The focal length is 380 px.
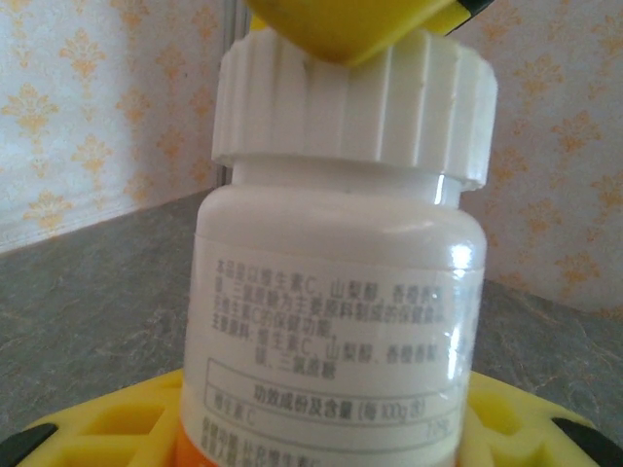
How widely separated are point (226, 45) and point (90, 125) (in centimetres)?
28.9

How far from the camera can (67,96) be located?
0.464m

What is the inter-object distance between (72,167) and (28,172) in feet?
0.177

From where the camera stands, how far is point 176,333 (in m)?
0.368

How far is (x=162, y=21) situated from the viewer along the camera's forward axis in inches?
21.52

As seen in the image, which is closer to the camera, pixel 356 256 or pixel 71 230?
pixel 356 256

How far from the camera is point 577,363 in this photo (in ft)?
1.363

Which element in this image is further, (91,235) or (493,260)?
(493,260)

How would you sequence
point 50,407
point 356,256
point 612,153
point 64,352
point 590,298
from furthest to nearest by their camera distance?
point 590,298
point 612,153
point 64,352
point 50,407
point 356,256

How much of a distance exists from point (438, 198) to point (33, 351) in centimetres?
38.0

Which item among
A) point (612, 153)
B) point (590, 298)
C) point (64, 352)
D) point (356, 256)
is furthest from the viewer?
point (590, 298)

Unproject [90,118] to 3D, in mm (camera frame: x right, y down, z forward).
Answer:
(-284, -153, 498)

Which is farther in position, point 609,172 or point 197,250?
point 609,172

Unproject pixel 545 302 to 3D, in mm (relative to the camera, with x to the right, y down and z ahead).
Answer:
(334, 95, 531)

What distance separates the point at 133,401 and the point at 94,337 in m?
0.329

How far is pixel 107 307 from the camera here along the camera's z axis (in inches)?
15.25

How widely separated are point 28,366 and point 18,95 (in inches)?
11.66

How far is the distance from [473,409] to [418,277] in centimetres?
3.6

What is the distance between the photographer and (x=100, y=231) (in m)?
0.528

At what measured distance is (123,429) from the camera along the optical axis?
0.222 ft

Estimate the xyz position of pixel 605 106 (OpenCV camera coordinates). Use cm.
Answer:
(38.5, -16.5, 48.9)

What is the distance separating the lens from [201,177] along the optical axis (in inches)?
28.67

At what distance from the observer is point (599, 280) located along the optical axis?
55.3 cm
